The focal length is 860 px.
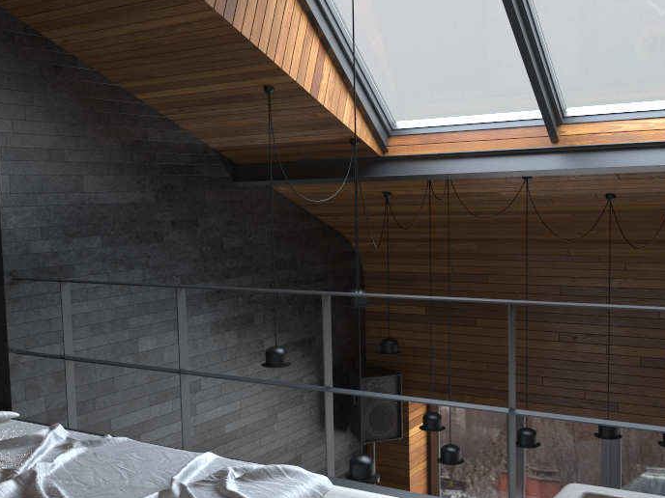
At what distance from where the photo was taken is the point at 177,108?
6.35 metres

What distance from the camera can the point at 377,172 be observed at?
21.7ft

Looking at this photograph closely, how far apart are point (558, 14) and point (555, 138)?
90 centimetres

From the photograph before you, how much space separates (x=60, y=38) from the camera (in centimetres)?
553

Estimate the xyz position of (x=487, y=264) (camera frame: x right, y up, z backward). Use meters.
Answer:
(1.51, -0.16, -8.47)

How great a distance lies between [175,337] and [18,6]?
8.87 ft

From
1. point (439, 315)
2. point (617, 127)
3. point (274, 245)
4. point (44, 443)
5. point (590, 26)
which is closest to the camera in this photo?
point (44, 443)

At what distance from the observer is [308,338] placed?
8.33m

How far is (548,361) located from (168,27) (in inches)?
197

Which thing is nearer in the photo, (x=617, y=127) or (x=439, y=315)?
(x=617, y=127)

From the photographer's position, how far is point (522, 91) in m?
5.96

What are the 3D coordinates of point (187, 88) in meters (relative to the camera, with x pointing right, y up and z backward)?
(-1.01, 1.12, -5.97)

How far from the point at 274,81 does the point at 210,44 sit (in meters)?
0.54

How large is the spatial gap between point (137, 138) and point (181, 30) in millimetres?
1323

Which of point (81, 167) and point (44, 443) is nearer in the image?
point (44, 443)

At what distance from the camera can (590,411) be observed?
812cm

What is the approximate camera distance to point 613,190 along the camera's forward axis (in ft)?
21.4

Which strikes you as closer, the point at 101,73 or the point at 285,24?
the point at 285,24

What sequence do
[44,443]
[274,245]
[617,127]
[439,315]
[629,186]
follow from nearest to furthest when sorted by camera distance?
1. [44,443]
2. [617,127]
3. [629,186]
4. [274,245]
5. [439,315]

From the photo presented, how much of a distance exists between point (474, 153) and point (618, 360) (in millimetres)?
2893

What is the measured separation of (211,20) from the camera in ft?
16.4

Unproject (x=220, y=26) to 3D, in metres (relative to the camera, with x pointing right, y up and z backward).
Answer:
(-0.66, 1.31, -5.06)

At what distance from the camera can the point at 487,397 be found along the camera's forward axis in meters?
8.63
